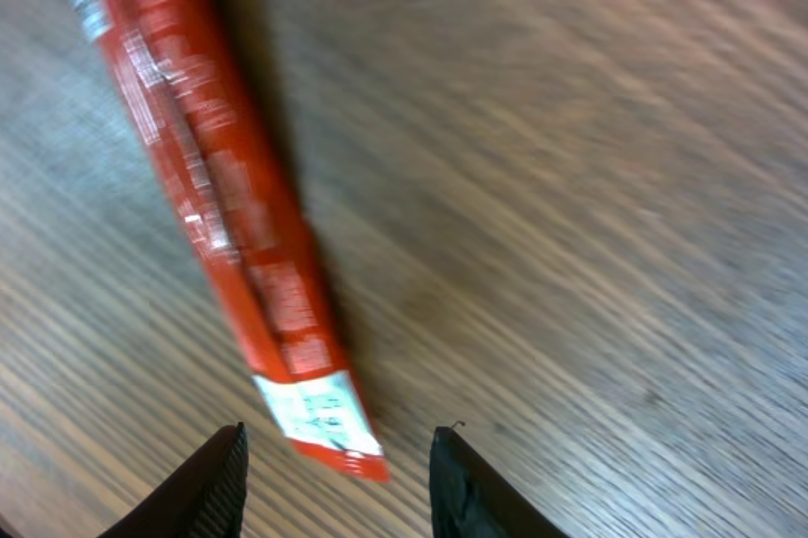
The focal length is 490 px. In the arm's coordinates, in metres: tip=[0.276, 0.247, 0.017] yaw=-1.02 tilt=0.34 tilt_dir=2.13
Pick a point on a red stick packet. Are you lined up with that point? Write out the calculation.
Red stick packet: at (156, 36)
Where the gripper would land: (377, 365)
Gap right in the image: about -0.043 m
Gap up in the image: about 0.073 m
Image right, in the arm's axes = (cos(yaw), sin(yaw)) = (cos(-1.02), sin(-1.02)) = (0.523, -0.852)
Image up, in the arm's axes = (-sin(yaw), cos(yaw)) = (0.852, 0.523)
Move = gap right * image right + gap up * image up = -0.043 * (0.523, -0.852) + 0.073 * (0.852, 0.523) = (0.040, 0.075) m
Target = tip + move = (0.276, 0.247) + (0.040, 0.075) = (0.316, 0.322) m
Distance to move = sqrt(0.040^2 + 0.075^2) = 0.085 m
Lined up (within 0.02 m)? 0.085 >= 0.02, so no
